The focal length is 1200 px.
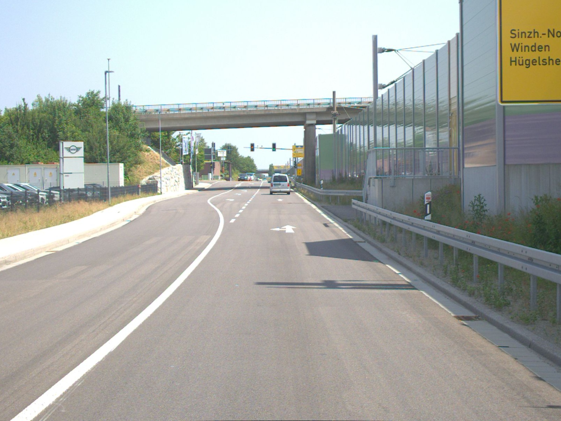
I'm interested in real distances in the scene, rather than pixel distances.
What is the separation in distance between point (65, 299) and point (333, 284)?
168 inches

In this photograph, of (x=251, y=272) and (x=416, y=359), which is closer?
(x=416, y=359)

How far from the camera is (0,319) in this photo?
14.7 metres

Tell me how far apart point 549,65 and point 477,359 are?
24.7ft

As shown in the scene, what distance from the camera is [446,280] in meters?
18.9

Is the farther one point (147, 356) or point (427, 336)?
point (427, 336)

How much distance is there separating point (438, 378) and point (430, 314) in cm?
485

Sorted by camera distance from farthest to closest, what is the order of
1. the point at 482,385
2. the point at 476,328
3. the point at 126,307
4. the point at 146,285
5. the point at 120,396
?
the point at 146,285
the point at 126,307
the point at 476,328
the point at 482,385
the point at 120,396

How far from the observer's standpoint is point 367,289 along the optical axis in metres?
18.2

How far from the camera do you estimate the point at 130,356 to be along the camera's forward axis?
36.6 ft

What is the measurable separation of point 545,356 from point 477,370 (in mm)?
1206

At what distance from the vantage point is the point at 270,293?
1738cm

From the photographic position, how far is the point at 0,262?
945 inches

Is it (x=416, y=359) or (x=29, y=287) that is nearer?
(x=416, y=359)

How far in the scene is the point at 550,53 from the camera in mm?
17358

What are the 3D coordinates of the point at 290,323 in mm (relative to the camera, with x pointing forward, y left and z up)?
(13789, -116, -1286)

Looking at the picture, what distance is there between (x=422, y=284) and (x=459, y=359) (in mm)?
7518

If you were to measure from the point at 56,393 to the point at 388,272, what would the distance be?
496 inches

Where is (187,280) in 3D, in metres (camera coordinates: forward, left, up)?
(19.15, 1.49, -1.11)

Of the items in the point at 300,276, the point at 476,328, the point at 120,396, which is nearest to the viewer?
the point at 120,396

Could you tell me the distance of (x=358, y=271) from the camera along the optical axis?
2148cm

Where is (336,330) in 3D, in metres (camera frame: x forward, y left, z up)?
(13.20, -0.62, -1.31)

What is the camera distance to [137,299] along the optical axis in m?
16.6
